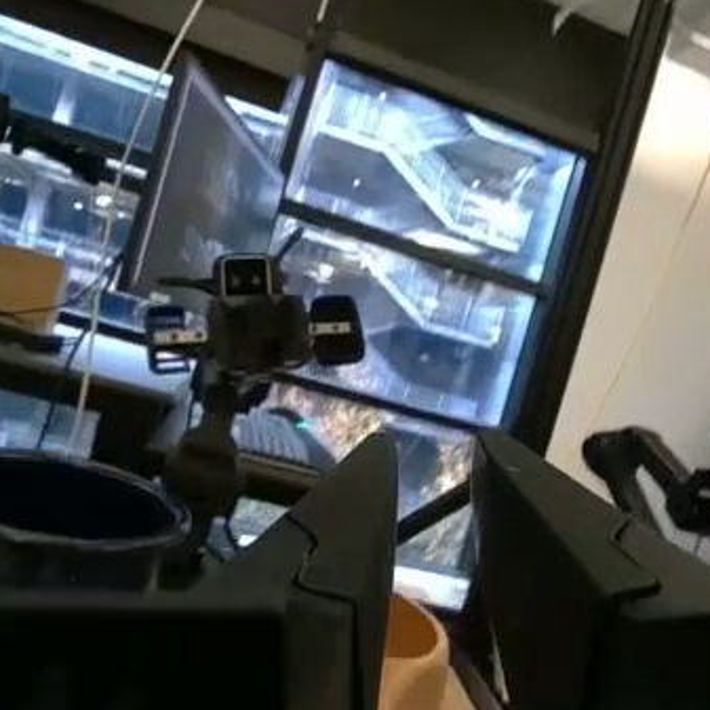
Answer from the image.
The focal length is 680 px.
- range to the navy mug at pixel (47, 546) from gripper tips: 164 millimetres
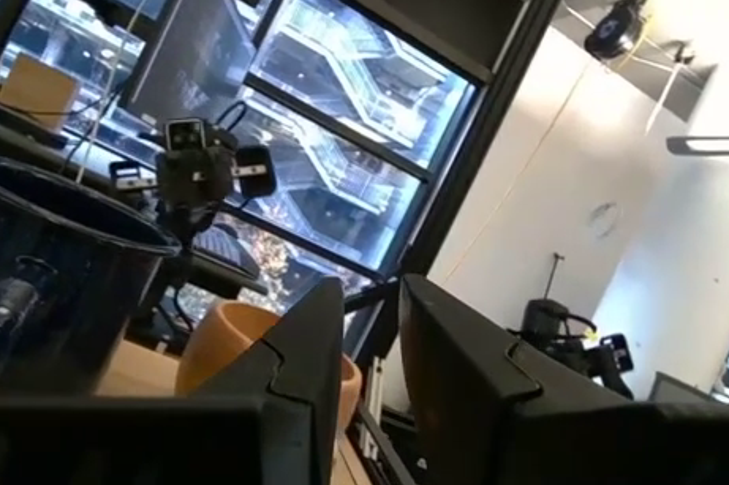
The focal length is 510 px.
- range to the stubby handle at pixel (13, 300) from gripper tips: 136 millimetres
